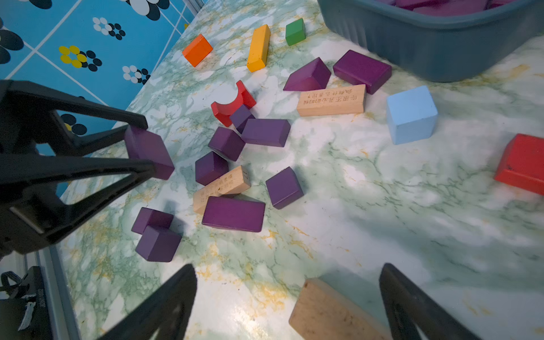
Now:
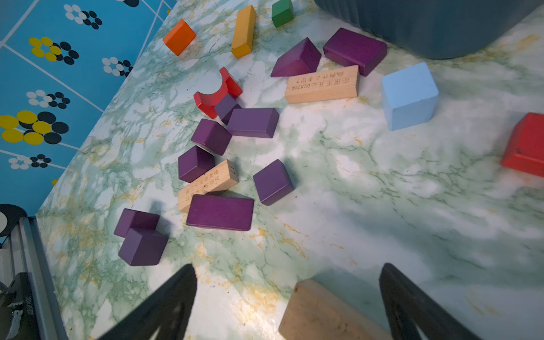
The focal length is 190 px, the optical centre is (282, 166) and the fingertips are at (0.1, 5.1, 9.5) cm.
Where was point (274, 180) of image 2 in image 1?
[285, 186]
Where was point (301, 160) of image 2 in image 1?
[310, 168]
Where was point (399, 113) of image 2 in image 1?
[402, 129]
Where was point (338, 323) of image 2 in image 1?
[344, 316]
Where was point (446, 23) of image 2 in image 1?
[445, 52]
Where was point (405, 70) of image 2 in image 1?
[408, 91]
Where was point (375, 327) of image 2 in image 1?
[377, 323]
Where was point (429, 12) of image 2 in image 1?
[429, 42]
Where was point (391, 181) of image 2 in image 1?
[394, 190]
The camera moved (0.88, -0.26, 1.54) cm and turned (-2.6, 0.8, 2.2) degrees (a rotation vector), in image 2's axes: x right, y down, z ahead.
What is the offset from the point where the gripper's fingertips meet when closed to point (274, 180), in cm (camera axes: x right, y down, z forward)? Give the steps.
In image 1: (285, 186)
Lens distortion: small
Corrected for the turn = (285, 186) rotated by (2.6, -0.8, -2.2) degrees = (283, 177)
Disparity in x = 283 - 274 = 9 px, too small to triangulate
Estimated depth ~ 17.5 cm
Right of the camera = (x - centre x) * depth / focal length = (274 - 282) * 17.5 / 190 = -0.7 cm
Down from the camera = (y - centre y) * depth / focal length = (180 - 166) * 17.5 / 190 = 1.3 cm
From the fingertips = (right, down, depth) - fingertips = (-0.7, 1.3, 17.5) - (0.1, 5.1, 9.5) = (-0.8, -3.8, 8.0) cm
If I closed now, would that point be between the fingertips? no
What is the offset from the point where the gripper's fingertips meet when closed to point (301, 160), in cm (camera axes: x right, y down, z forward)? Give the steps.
In image 1: (310, 168)
Lens distortion: small
Corrected for the turn = (310, 168) rotated by (2.6, -0.8, -2.2) degrees = (307, 158)
Disparity in x = 307 - 301 = 6 px, too small to triangulate
Estimated depth ~ 18.7 cm
Right of the camera = (x - centre x) * depth / focal length = (301 - 282) * 18.7 / 190 = 1.9 cm
Down from the camera = (y - centre y) * depth / focal length = (160 - 166) * 18.7 / 190 = -0.6 cm
From the fingertips = (right, down, depth) - fingertips = (1.9, -0.6, 18.7) - (0.1, 5.1, 9.5) = (1.8, -5.7, 9.2) cm
If I closed now, would that point be between the fingertips? no
